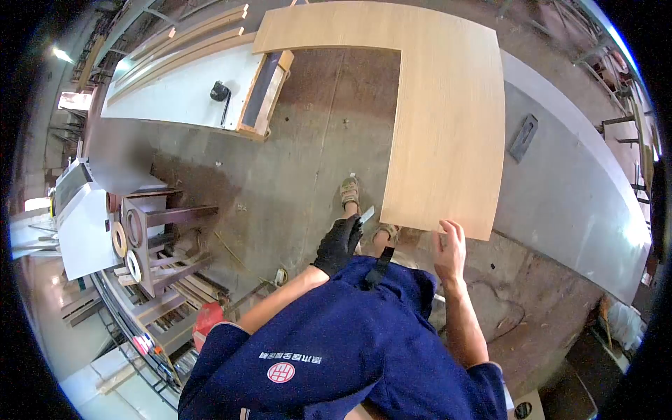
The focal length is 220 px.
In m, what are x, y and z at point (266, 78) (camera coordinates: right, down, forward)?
(-0.253, -0.467, 0.633)

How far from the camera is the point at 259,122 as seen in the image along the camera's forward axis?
3.832 feet

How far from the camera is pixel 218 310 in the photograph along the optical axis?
1.02 metres

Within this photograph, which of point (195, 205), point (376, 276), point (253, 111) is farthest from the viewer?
point (195, 205)

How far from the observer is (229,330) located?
0.29m

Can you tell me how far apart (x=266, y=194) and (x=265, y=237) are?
32.3cm

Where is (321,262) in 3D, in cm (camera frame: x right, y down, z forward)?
(-4.0, 12.7, 51.0)

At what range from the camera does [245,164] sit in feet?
4.95

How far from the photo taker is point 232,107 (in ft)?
1.94

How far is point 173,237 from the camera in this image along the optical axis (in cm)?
165.6

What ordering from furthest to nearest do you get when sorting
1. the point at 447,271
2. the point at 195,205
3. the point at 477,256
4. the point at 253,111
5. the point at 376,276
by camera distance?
the point at 195,205 > the point at 477,256 > the point at 253,111 > the point at 376,276 > the point at 447,271

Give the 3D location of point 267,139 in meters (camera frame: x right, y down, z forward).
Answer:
(-0.504, -0.498, 1.421)

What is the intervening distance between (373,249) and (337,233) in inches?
32.37

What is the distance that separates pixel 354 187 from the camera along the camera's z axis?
1309 mm

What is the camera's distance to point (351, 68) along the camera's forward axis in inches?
48.61

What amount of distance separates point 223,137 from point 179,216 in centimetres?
87.0

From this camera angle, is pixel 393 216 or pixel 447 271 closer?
pixel 447 271

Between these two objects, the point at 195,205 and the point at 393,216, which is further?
the point at 195,205

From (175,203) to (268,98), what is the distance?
137.3 centimetres

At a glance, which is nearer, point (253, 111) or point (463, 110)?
point (463, 110)

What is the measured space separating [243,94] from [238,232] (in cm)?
124.8

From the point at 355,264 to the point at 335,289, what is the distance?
144 mm

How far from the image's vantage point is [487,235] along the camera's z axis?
49.5cm
